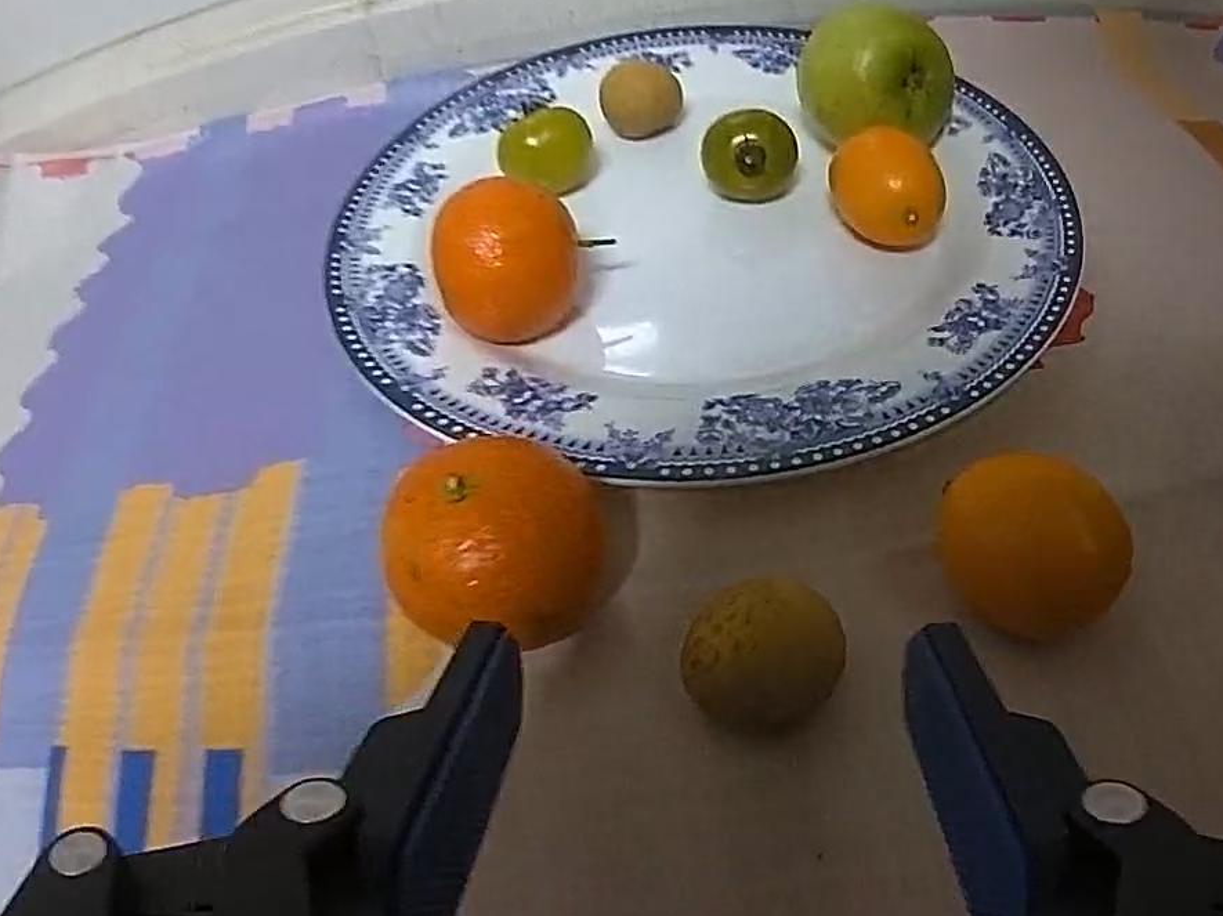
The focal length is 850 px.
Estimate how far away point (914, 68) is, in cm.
23.4
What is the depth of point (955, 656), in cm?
9.9
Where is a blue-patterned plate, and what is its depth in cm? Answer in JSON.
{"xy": [1013, 315], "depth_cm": 19.6}
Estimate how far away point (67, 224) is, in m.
0.275
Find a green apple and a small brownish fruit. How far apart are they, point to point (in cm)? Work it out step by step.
Green apple: at (878, 73), depth: about 23.1 cm
Small brownish fruit: at (762, 652), depth: about 13.3 cm
Difference in the image plane: about 14.5 cm
Depth difference = 23.1 - 13.3 = 9.8 cm
Total distance = sqrt(difference in the image plane^2 + depth difference^2) = sqrt(14.5^2 + 9.8^2) = 17.5 cm
